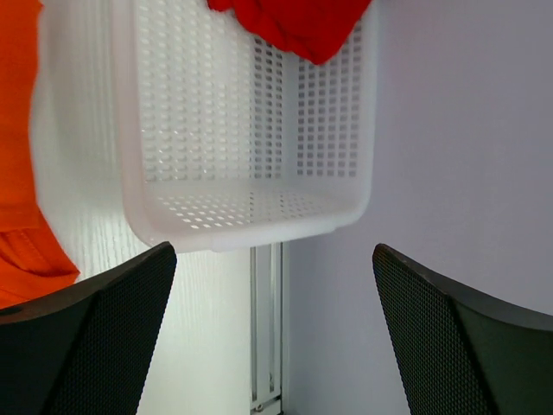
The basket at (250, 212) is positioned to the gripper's left.
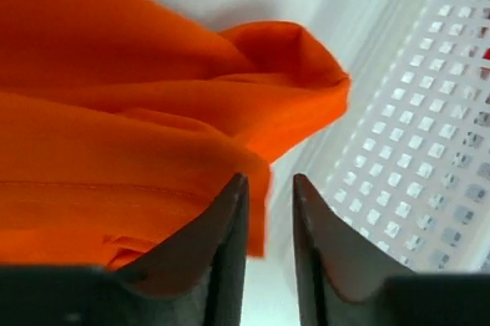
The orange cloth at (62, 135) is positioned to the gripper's left.
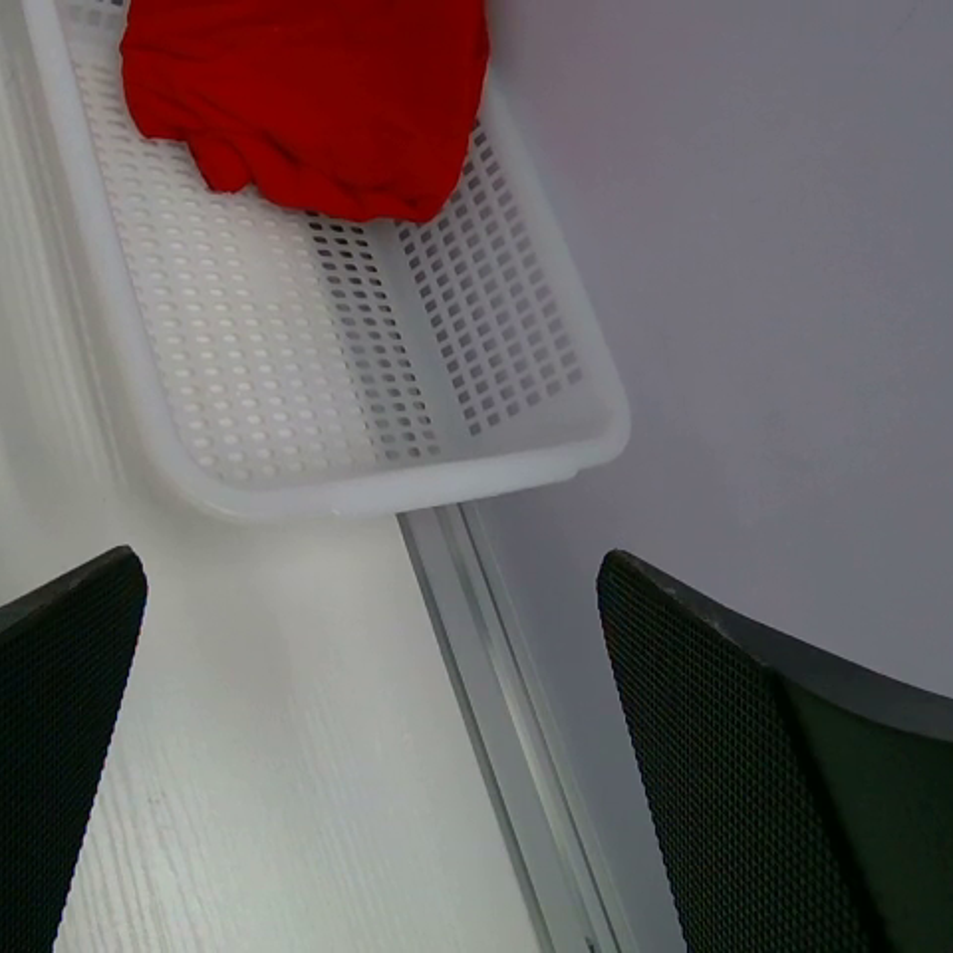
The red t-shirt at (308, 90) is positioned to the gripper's left.
